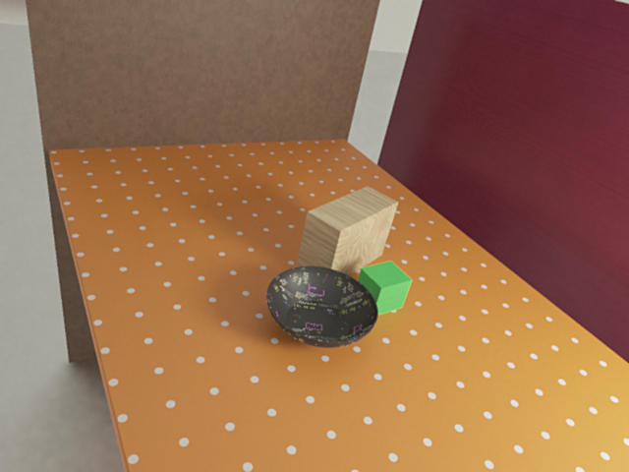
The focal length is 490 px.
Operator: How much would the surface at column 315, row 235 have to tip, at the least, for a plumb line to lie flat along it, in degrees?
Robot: 0°
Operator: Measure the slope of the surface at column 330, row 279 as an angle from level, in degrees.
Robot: 58°
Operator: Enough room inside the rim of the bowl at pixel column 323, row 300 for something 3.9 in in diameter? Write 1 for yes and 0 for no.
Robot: 1
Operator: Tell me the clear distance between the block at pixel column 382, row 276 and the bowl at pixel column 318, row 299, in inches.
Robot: 0.4 in
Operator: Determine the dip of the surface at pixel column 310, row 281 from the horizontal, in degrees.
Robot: 50°
